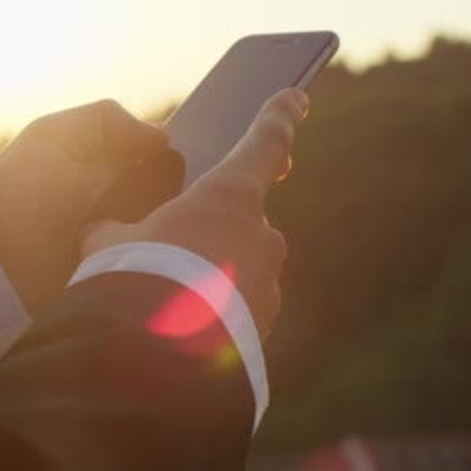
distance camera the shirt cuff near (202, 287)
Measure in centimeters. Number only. 95.8
